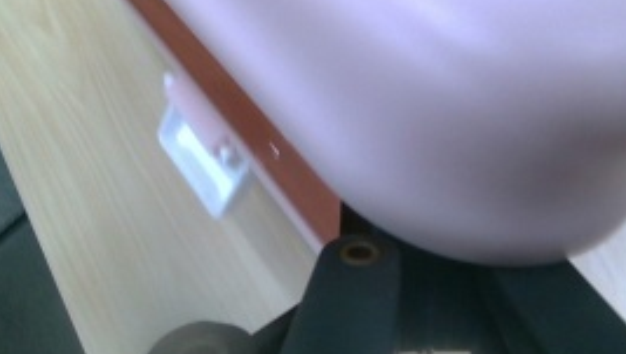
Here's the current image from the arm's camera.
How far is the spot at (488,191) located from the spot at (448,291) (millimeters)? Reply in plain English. Around 18 mm.
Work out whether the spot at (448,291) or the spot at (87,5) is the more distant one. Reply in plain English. The spot at (87,5), it's more distant.
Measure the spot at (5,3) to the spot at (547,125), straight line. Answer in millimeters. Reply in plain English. My estimate is 451 mm.
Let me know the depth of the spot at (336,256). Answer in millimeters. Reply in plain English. 75 mm from the camera.
